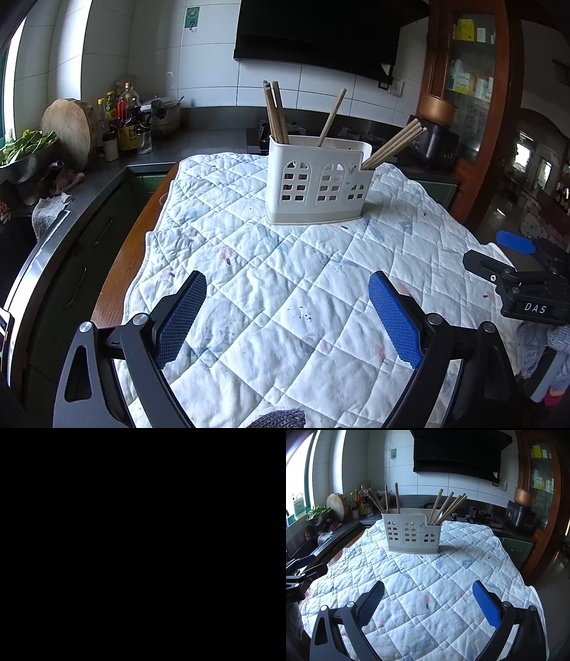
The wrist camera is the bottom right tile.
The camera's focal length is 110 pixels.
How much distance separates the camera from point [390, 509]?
About 35 cm.
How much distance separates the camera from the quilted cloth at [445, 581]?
About 29 cm.
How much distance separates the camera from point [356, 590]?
About 24 cm.
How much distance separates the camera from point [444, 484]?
About 98 cm.
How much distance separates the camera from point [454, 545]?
About 44 cm.
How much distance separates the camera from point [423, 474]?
About 94 cm.
